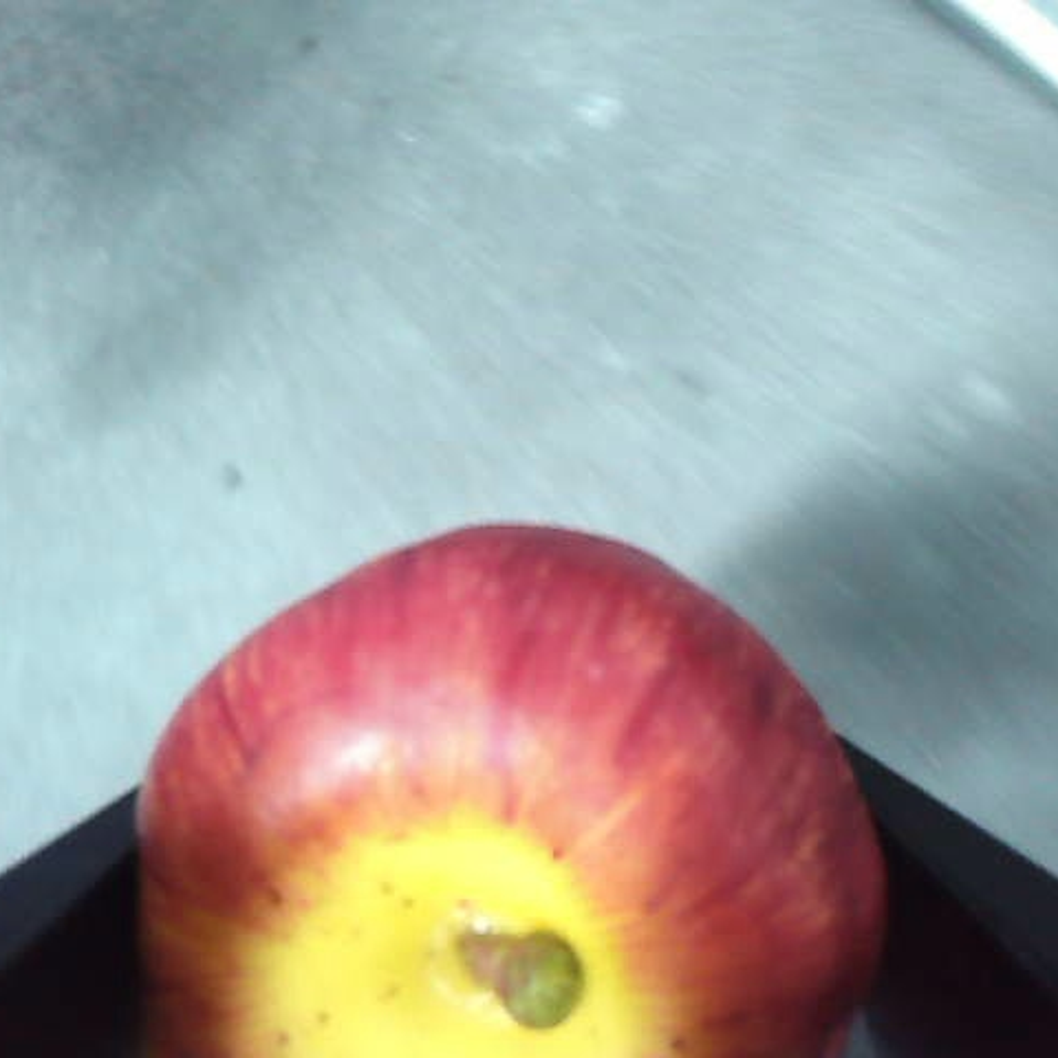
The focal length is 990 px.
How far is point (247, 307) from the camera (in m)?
0.26
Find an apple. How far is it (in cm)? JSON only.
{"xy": [508, 799], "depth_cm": 7.3}
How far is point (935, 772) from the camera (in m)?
0.22
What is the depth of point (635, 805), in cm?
7.3
